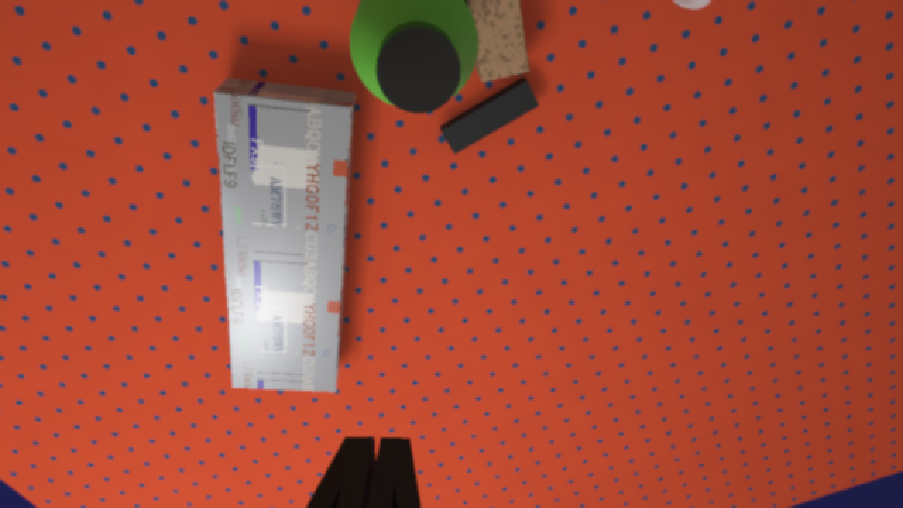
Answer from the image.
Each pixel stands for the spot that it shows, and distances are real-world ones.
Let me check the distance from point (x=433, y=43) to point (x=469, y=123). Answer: 16 centimeters
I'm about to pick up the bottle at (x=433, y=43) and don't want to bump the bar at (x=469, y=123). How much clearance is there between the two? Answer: 4 centimeters
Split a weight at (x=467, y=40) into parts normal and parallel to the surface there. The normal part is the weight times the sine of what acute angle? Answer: 25 deg
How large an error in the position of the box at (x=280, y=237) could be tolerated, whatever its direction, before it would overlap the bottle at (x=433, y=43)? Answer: 3 centimeters
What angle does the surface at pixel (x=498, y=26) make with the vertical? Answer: 90 deg
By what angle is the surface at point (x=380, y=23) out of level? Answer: 65 deg
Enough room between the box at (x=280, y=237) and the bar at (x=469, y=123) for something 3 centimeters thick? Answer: Yes
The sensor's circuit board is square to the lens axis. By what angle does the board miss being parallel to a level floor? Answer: 31 deg
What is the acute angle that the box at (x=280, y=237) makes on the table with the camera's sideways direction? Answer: 82 deg
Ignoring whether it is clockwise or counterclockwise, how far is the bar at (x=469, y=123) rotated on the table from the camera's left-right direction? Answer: 30 deg
